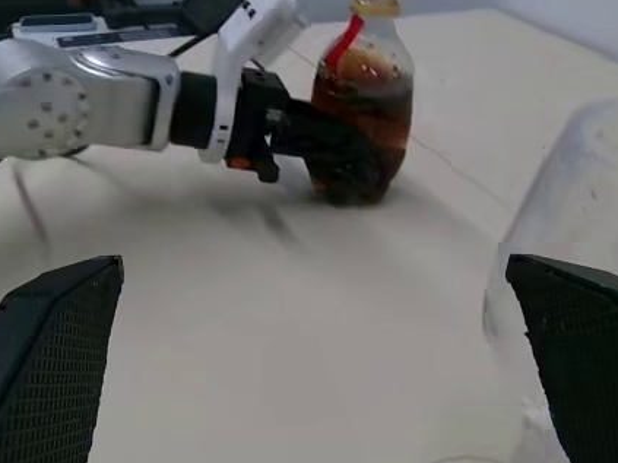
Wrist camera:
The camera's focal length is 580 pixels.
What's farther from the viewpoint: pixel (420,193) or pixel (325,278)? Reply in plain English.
For pixel (420,193) versus pixel (325,278), the deeper object is pixel (420,193).
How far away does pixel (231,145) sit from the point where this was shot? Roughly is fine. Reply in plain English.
Pixel (231,145) lies at roughly 38 cm from the camera.
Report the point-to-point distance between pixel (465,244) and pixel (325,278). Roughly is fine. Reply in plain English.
The actual distance between pixel (465,244) and pixel (325,278) is close to 11 cm.
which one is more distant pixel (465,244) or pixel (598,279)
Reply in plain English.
Between pixel (465,244) and pixel (598,279), the one lying at greater depth is pixel (465,244).
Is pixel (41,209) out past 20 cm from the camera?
Yep
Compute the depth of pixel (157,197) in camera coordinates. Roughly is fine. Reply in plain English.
Looking through the camera, pixel (157,197) is about 40 cm away.
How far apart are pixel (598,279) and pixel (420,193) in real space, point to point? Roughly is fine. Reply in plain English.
The 3D distance between pixel (598,279) and pixel (420,193) comes to 36 cm.
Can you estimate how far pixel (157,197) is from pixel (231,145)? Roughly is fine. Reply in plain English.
As the crow flies, pixel (231,145) to pixel (157,197) is 7 cm.
